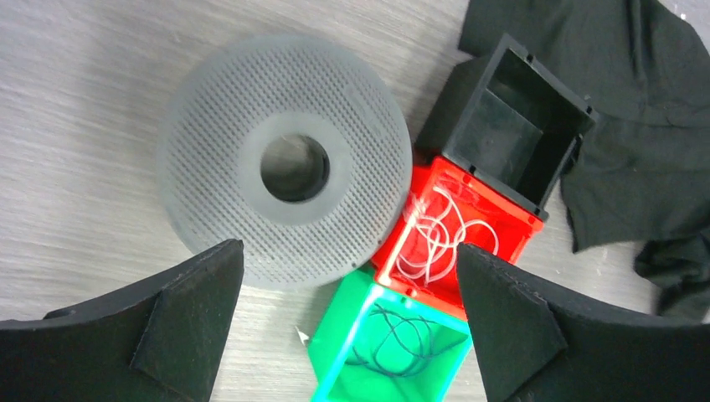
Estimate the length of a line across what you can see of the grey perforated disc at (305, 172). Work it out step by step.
Actual size ~ 19.5 cm
Opposite edges: (176, 94), (392, 225)
Size in pixels = sqrt((392 - 176)**2 + (225 - 94)**2) = 253 px
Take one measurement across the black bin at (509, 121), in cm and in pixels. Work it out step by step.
Actual size ~ 11.6 cm
Opposite edges: (480, 179), (542, 65)
Size in pixels = sqrt((542 - 480)**2 + (179 - 65)**2) = 130 px
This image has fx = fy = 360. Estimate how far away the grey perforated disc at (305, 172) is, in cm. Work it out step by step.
Distance from the camera = focal length * actual size / size in pixels = 360 * 19.5 / 253 = 27.7 cm
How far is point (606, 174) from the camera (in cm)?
46.5
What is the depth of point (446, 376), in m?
0.41
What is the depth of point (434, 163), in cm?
31.2
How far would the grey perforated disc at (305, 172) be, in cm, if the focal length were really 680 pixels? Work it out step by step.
Distance from the camera = focal length * actual size / size in pixels = 680 * 19.5 / 253 = 52.4 cm
